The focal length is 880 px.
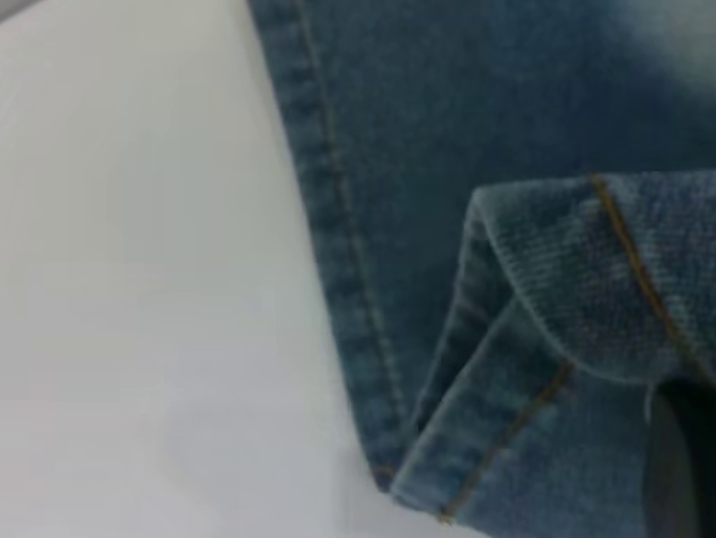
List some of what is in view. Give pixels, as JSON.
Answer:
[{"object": "flat leg", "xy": [511, 40]}]

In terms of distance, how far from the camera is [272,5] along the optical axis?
0.31 metres

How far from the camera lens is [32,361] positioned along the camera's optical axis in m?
0.32

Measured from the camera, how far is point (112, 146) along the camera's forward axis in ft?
1.05

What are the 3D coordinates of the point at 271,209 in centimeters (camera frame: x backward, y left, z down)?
(-30.7, 3.0, -2.1)

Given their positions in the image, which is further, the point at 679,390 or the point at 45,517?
the point at 45,517

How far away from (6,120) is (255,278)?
0.362 feet

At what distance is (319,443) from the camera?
294 mm

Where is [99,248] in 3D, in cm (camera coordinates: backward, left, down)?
(-31.6, 9.0, -0.7)

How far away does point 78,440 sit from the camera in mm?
308

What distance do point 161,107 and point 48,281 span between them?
0.07m

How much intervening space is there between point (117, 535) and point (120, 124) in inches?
5.59

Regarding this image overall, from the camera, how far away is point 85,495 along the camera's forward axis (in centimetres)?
30.6

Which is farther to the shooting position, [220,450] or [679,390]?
[220,450]

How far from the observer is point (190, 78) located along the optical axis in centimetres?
31.8

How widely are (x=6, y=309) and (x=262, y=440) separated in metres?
0.10

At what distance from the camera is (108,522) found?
0.995 feet
